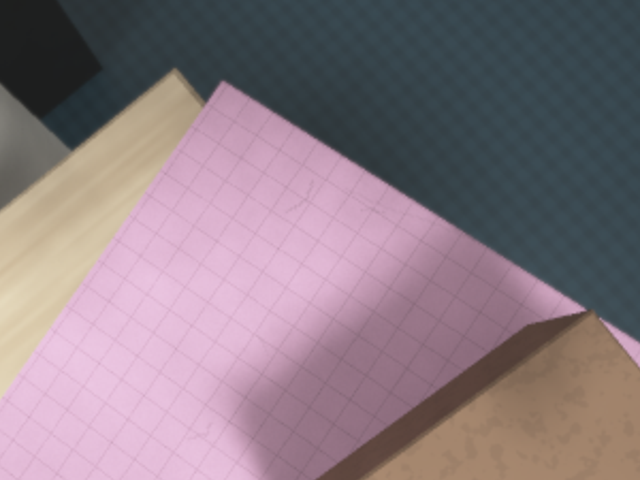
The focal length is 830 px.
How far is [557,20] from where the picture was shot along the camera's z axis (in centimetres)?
98.0

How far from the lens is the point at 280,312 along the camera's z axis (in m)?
0.254

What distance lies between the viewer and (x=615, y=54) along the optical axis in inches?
38.34

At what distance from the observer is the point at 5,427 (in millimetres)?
247
